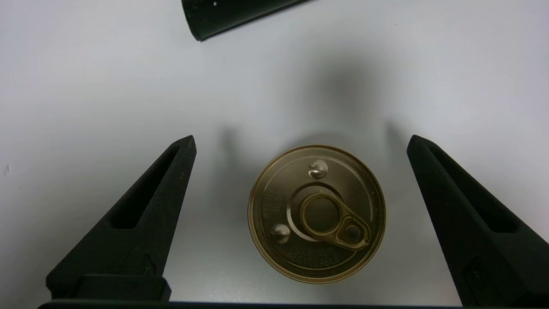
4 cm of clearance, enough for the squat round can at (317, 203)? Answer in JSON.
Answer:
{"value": false}
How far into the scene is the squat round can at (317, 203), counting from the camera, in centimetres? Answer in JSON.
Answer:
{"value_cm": 13.9}
